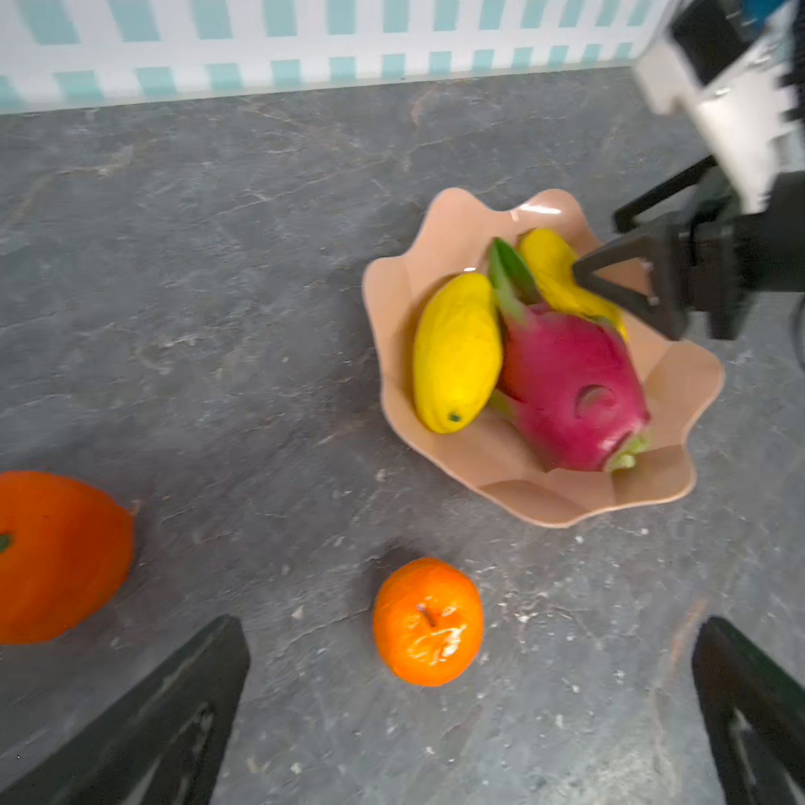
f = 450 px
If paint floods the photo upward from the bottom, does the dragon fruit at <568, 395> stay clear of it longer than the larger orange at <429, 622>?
yes
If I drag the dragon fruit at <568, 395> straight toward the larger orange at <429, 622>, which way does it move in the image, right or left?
left
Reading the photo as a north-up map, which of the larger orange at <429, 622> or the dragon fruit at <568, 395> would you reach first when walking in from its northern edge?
the dragon fruit
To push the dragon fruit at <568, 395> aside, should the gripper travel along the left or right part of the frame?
right
